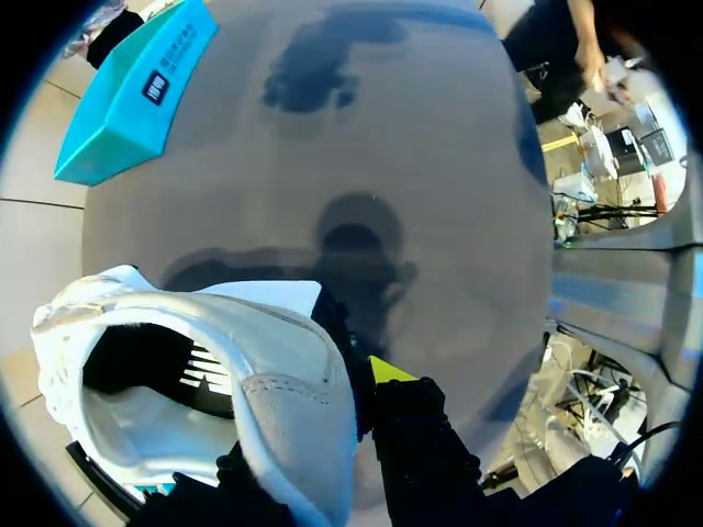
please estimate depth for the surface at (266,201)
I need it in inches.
10.4 inches
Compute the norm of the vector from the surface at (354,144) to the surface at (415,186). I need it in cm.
9.2 centimeters
